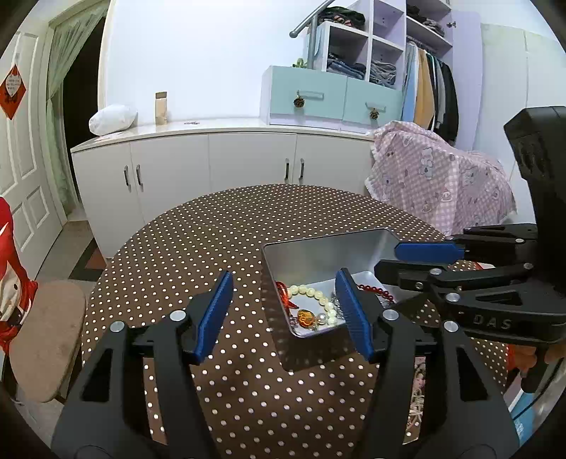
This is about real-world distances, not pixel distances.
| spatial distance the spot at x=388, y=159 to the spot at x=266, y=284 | 1008 mm |
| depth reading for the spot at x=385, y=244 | 225 mm |
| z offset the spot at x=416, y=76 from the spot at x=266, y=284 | 668 mm |
